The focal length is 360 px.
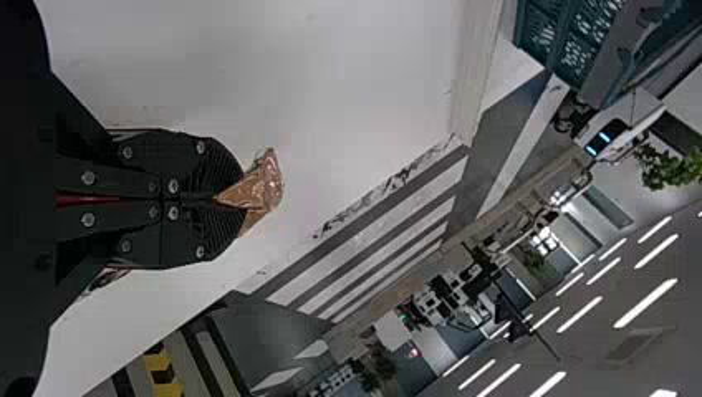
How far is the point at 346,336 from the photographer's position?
21.386ft

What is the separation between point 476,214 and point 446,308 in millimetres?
4187

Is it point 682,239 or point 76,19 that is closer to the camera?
point 76,19

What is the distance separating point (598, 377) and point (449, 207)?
290.3 cm

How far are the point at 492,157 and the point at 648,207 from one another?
1029.1cm

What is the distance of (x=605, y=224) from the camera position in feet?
41.968

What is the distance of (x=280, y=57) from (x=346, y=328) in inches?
267.99

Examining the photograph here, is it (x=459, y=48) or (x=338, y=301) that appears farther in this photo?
(x=338, y=301)

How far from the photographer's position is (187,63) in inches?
10.21

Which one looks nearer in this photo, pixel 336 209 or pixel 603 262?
pixel 336 209

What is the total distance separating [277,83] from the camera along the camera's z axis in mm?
323

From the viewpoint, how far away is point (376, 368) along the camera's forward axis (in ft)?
45.903

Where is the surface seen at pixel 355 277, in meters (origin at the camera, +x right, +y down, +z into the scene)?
(-0.018, 0.972, 4.360)

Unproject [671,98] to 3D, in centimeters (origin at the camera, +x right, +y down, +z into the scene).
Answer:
(754.6, -236.9, 855.7)

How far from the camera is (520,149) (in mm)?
4426

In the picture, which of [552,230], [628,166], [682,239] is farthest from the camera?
[552,230]

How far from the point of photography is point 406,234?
14.008 ft

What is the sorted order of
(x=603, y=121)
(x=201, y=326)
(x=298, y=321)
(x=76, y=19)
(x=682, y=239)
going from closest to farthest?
(x=76, y=19)
(x=201, y=326)
(x=603, y=121)
(x=298, y=321)
(x=682, y=239)

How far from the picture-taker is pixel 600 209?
502.92 inches

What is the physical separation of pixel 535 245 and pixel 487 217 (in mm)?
8695

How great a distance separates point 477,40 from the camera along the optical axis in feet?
1.402

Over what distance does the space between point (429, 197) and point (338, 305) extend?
2.277 m

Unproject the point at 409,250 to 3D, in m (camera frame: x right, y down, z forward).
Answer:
(0.748, 0.757, 5.075)
